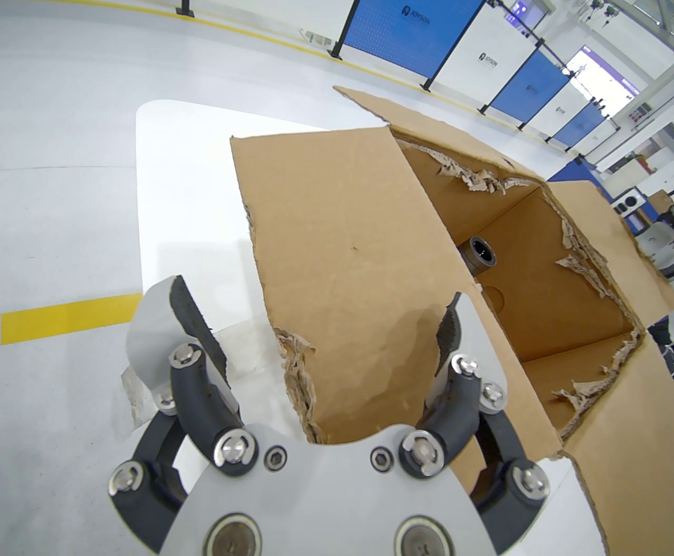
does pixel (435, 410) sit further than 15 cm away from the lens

No

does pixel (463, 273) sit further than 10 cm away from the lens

Yes

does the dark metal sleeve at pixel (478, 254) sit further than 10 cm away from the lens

Yes

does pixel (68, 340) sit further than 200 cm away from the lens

No

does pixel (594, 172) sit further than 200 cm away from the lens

No

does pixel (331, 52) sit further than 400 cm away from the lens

No

